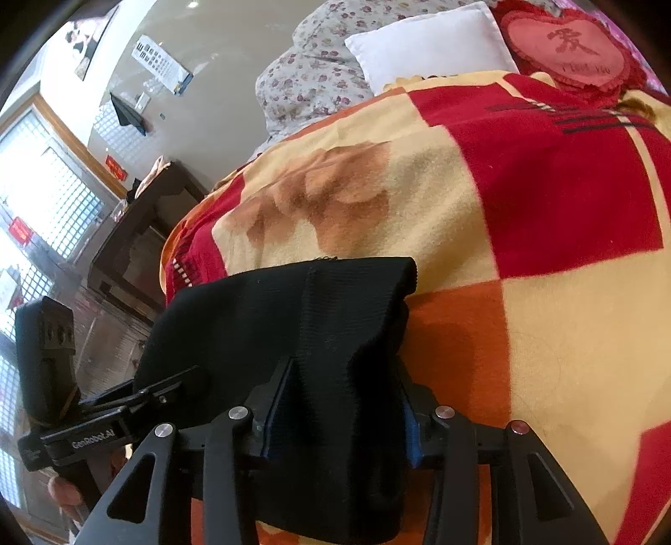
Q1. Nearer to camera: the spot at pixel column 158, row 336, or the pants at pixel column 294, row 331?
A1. the pants at pixel column 294, row 331

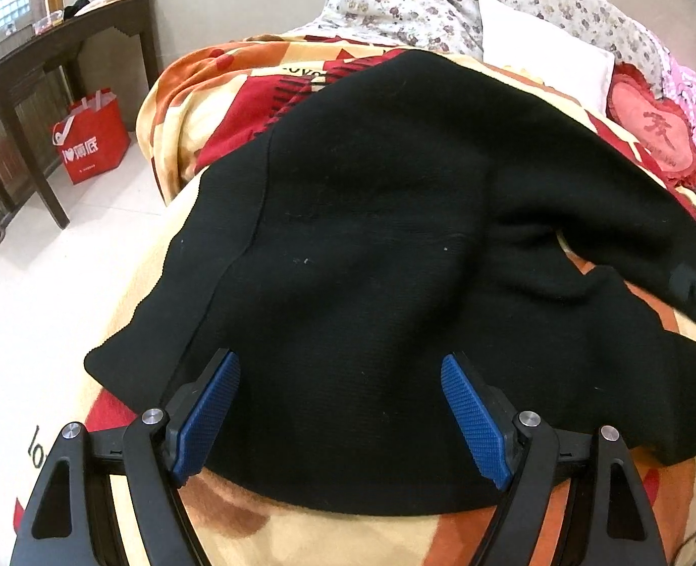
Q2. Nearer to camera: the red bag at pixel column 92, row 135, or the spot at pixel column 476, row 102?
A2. the spot at pixel column 476, row 102

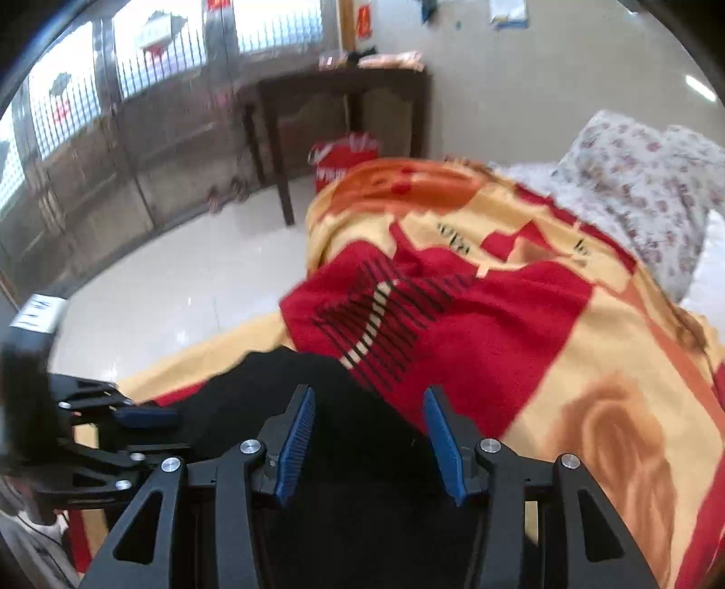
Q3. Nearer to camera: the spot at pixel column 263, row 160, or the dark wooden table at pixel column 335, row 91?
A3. the dark wooden table at pixel column 335, row 91

